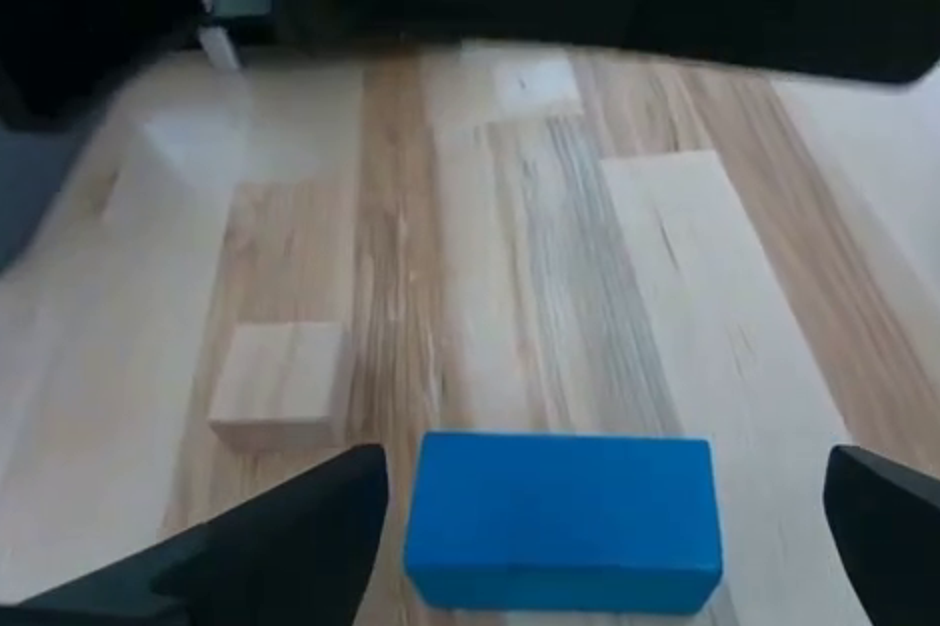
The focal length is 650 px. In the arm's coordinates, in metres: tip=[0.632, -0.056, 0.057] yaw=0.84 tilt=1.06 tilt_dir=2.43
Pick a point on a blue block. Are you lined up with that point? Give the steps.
Blue block: pixel (565, 523)
Where the gripper would land if lowered vertically: (606, 524)
Offset right in the image ≈ -0.008 m
Offset up in the image ≈ 0.001 m
Image right, in the arm's axes = (cos(yaw), sin(yaw)) = (cos(0.84), sin(0.84)) = (0.667, 0.745)
Image up, in the arm's axes = (-sin(yaw), cos(yaw)) = (-0.745, 0.667)
Move = offset right × image right + offset up × image up = -0.008 × (0.667, 0.745) + 0.001 × (-0.745, 0.667) = (-0.006, -0.005) m
New position = tip + move = (0.632, -0.056) + (-0.006, -0.005) = (0.626, -0.061) m
Distance to move = √((-0.006)² + (-0.005)²) = 0.008 m
Lined up (within 0.02 m)? 0.008 < 0.02, so yes
